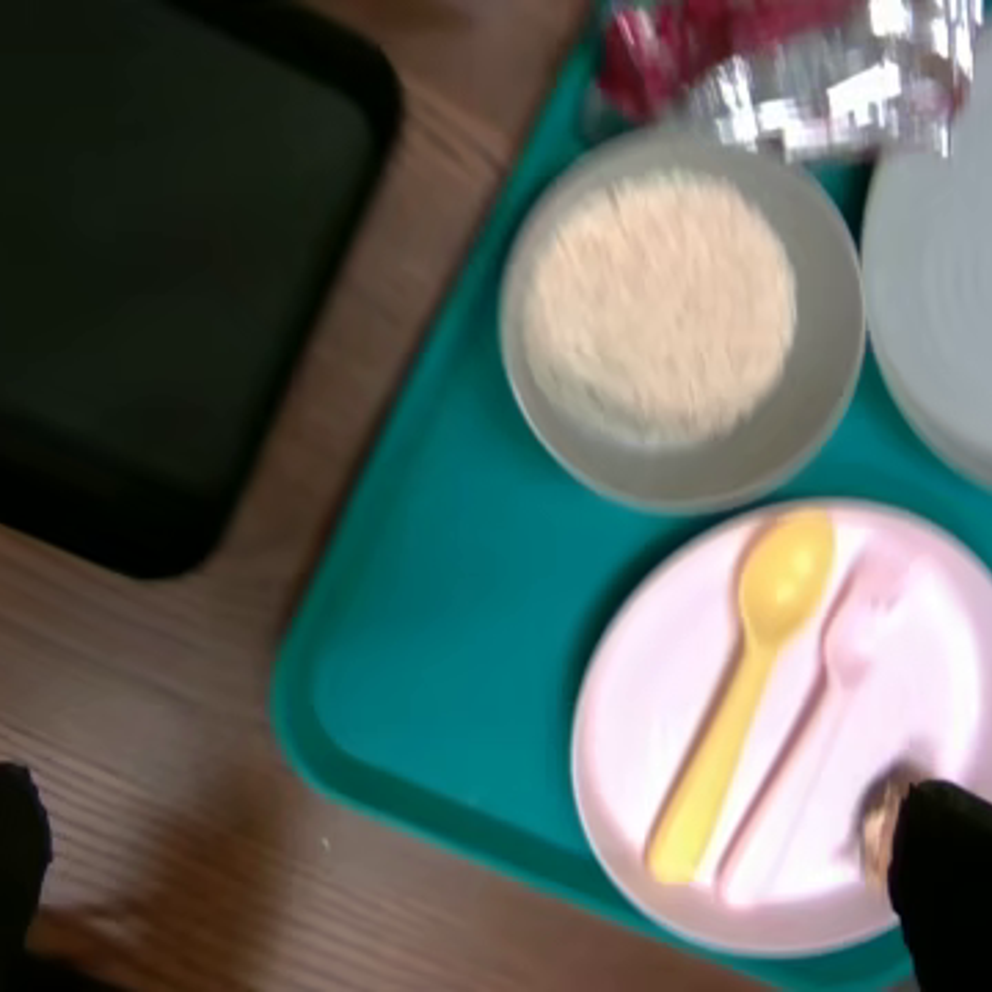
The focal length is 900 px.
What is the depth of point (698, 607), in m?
0.349
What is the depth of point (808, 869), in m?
0.375
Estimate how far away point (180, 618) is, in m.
0.337
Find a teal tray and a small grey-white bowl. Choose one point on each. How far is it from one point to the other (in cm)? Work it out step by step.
Teal tray: pixel (483, 563), depth ≈ 34.3 cm
Small grey-white bowl: pixel (704, 478), depth ≈ 32.4 cm
Offset across the image ≈ 8.6 cm
Depth offset = 34.3 − 32.4 = 1.9 cm
Distance = √(offset across the image² + depth offset²) = √(8.6² + 1.9²) = 8.8 cm
